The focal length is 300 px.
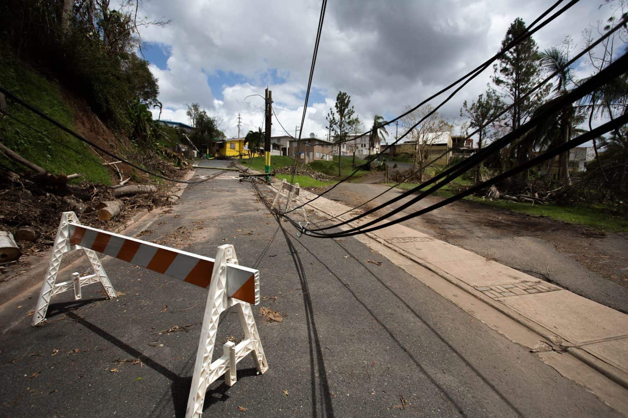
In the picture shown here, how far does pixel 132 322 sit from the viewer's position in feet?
10.4

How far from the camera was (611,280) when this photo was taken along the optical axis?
486 centimetres

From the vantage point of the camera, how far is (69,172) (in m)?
8.12

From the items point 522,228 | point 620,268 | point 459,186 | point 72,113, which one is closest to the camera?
point 620,268

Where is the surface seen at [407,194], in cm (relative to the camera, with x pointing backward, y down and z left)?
(-204, -10, -64)

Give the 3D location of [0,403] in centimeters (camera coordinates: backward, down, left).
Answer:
(-209, 137, 220)

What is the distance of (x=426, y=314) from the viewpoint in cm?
362

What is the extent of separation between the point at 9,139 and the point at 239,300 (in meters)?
8.90

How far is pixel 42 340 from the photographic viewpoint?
2814 mm

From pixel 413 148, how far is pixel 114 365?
4254 centimetres

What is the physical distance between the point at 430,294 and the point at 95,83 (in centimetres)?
1618

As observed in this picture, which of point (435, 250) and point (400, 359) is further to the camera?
point (435, 250)

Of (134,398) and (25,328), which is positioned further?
(25,328)

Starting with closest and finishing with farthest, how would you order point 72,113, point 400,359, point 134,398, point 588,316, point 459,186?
1. point 134,398
2. point 400,359
3. point 588,316
4. point 72,113
5. point 459,186

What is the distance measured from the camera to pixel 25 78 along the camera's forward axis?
10.2 metres

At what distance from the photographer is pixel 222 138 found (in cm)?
7362

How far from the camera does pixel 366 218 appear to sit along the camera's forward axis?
32.4ft

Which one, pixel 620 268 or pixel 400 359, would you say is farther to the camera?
pixel 620 268

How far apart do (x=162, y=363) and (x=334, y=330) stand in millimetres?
1648

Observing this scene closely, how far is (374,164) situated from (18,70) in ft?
136

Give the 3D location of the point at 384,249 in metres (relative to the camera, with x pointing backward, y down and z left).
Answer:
(-6.40, 0.87, -1.53)

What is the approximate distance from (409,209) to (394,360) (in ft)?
32.6

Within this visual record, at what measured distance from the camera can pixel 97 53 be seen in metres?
13.1
